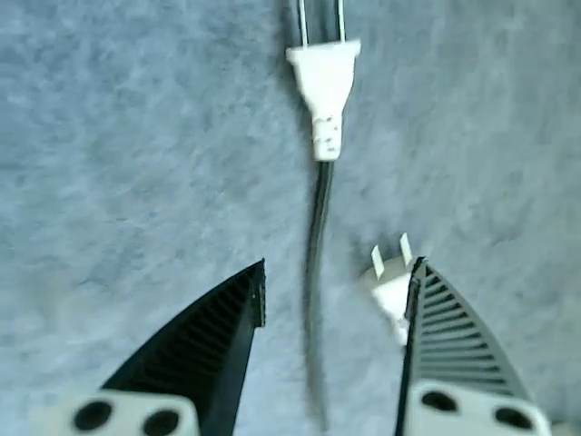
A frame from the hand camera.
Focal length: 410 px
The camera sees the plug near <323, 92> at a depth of 138 mm.
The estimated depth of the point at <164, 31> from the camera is 135 mm.
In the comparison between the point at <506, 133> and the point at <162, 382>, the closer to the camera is the point at <162, 382>.
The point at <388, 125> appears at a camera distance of 155 mm.
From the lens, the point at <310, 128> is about 151 mm away.
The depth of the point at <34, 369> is 171 mm.
